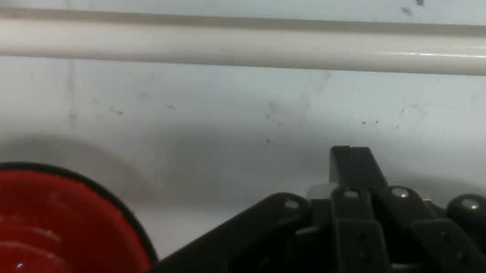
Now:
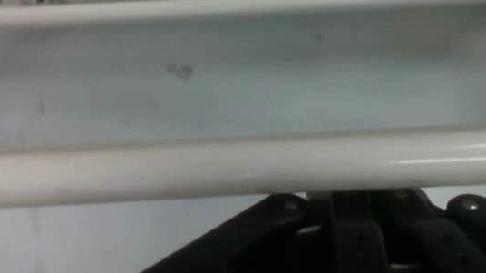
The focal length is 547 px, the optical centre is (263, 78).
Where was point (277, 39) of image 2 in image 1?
out of view
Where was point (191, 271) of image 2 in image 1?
on the gripper
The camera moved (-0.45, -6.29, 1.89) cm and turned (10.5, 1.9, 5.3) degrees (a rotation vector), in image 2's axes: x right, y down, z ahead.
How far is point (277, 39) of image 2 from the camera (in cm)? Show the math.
Match in image 1: out of view, so can't triangulate
Estimated depth ≈ 39.3 cm
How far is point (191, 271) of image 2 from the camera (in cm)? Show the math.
Match in image 1: it moves with the camera, so can't triangulate
Estimated depth ≈ 10.4 cm
